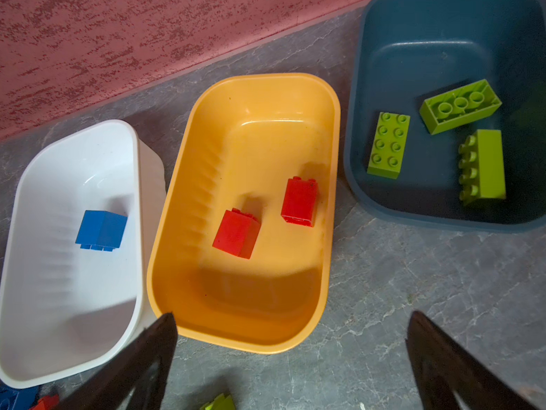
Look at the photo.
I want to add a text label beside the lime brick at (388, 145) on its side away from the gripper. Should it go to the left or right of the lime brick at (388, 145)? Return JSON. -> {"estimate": "right"}
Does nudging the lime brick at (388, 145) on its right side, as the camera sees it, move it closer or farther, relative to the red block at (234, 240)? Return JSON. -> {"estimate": "closer"}
